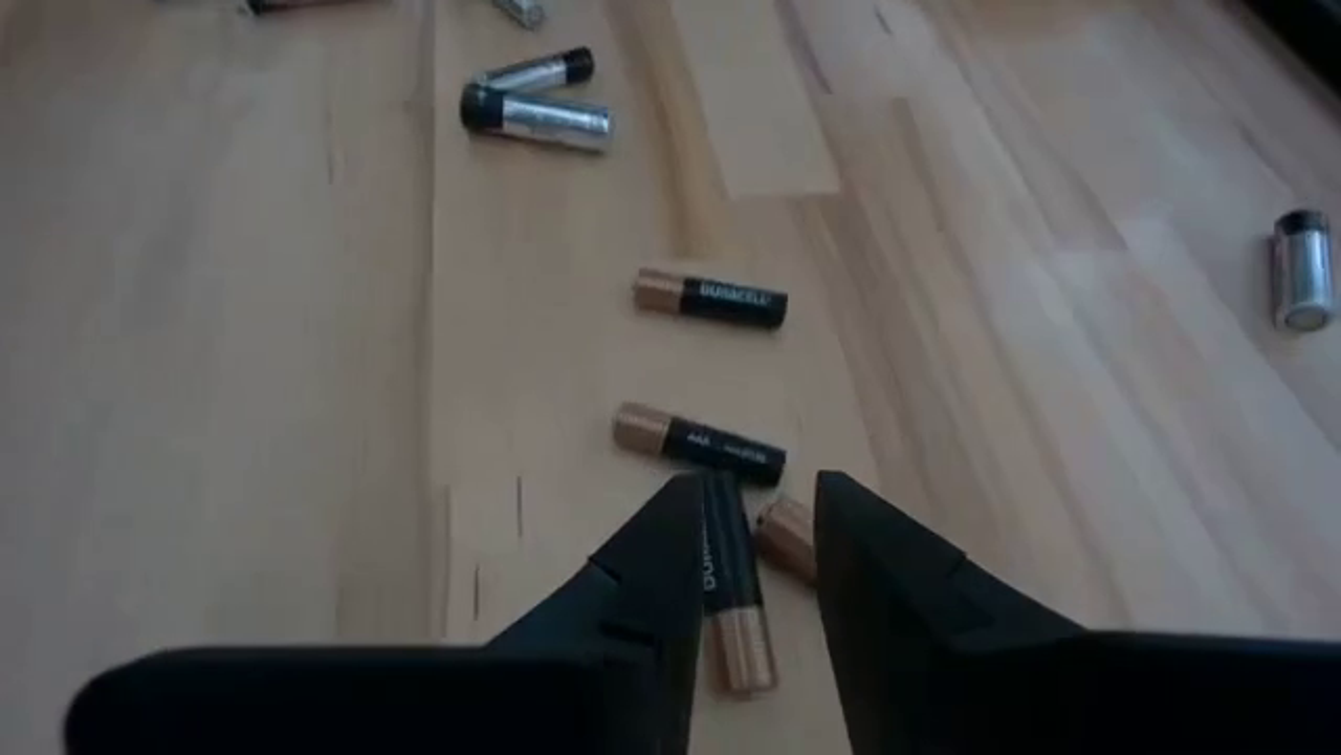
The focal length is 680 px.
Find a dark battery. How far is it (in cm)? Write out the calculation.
Pixel: (734, 596)
Edges: (709, 474), (749, 692)
Size in pixels = sqrt((749 - 709)^2 + (692 - 474)^2) = 222 px
Physical size ≈ 4.7 cm
Depth = focal length * physical size / size in pixels = 680 * 4.7 / 222 = 14.4 cm
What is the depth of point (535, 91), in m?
0.237
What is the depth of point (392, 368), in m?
0.175
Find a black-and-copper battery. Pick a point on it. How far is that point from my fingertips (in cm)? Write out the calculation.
Where the fingertips would meet: pixel (740, 496), depth ≈ 10.9 cm
Black-and-copper battery: pixel (654, 433), depth ≈ 16.6 cm
Ahead = object depth - fingertip depth = 16.6 - 10.9 = 5.7 cm
Right of the fingertips ≈ -1.5 cm
Down from the fingertips ≈ -0.6 cm
Distance = sqrt(ahead^2 + right^2 + down^2) = sqrt(5.7^2 + (-1.5)^2 + (-0.6)^2) = 5.9 cm
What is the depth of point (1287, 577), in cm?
17.4
